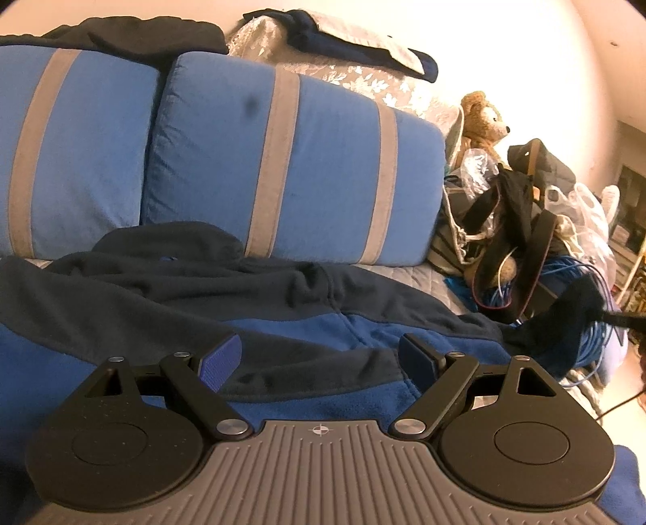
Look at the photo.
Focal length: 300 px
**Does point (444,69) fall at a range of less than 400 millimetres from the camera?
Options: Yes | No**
No

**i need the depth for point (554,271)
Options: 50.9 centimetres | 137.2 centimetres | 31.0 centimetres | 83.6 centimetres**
50.9 centimetres

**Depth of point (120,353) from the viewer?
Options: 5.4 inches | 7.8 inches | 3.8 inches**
7.8 inches

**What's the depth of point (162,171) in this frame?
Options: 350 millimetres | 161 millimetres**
350 millimetres

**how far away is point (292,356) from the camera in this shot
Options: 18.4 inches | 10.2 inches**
10.2 inches

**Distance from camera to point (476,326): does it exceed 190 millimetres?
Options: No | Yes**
Yes

